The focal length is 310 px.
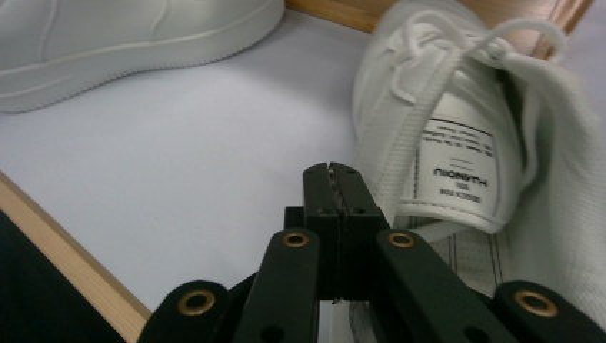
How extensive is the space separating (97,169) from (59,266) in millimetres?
71

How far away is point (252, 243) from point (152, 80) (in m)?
0.187

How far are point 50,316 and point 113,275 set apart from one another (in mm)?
36

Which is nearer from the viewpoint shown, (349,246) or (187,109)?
(349,246)

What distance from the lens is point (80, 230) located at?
19.8 cm

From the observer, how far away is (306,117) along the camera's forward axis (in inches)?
9.58

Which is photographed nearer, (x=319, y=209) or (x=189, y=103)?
(x=319, y=209)

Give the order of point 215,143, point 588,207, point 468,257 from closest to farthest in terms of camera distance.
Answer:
point 588,207 → point 468,257 → point 215,143

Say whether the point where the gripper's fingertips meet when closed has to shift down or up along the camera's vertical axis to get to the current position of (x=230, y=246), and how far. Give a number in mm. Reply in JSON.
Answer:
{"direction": "down", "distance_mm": 39}

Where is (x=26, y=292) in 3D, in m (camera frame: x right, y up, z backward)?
(-0.160, -0.070, -0.179)

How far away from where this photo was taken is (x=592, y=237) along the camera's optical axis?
0.291 ft

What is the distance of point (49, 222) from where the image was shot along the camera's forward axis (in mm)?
203

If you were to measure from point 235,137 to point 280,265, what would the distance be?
0.602 ft

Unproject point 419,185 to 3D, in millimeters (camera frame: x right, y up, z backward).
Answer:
(44, -5, -117)

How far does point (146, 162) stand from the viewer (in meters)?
0.227

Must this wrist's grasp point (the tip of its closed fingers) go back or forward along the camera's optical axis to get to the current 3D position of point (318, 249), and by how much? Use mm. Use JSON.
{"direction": "back", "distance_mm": 44}

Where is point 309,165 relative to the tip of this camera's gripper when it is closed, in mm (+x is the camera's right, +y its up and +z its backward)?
(-4, 11, -105)

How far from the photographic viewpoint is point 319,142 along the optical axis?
0.229 metres

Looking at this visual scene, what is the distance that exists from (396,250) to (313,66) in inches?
9.42

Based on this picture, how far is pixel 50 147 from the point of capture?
0.239 m

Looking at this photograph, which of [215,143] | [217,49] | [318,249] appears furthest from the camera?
[217,49]

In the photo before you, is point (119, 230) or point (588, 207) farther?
point (119, 230)

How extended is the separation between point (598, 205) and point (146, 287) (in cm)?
20.3

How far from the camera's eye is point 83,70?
257 mm

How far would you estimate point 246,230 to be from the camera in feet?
0.631

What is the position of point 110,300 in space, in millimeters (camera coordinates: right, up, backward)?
(-108, -73, -173)

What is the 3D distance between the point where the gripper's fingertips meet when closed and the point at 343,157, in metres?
0.112
